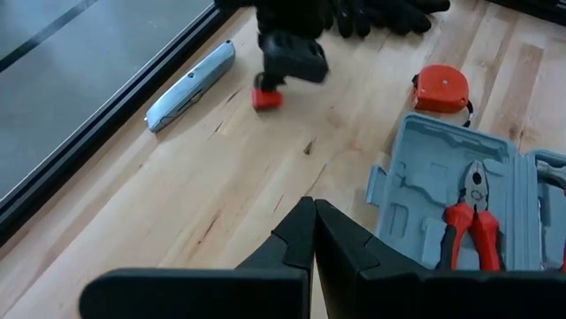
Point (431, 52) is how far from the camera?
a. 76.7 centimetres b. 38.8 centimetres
b
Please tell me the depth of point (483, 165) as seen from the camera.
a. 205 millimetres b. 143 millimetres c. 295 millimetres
c
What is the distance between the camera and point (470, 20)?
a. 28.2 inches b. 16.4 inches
b
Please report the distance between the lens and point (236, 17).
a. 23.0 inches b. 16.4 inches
b
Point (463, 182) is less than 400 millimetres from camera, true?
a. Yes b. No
a
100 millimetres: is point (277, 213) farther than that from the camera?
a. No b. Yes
b
